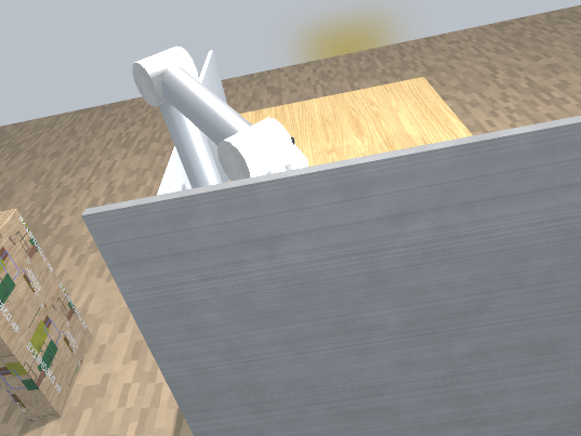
Along the viewing direction, how far away is the spot at pixel 353,318?
Answer: roughly 91.6 cm
From the camera, how far is the spot at pixel 208,77?
Answer: roughly 225.3 cm
Let me know the depth of the spot at pixel 158,90.
Answer: roughly 101.2 cm
